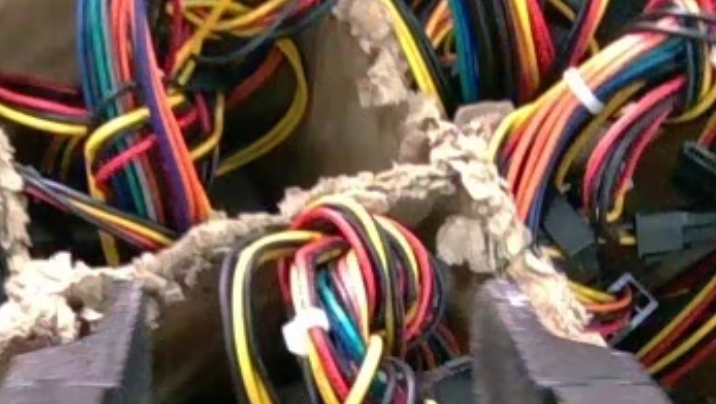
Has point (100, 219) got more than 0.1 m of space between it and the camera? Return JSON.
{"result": true}
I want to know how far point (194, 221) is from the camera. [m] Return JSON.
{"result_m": 0.184}
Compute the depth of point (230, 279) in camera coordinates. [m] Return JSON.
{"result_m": 0.172}
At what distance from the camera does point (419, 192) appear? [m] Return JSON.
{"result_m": 0.196}
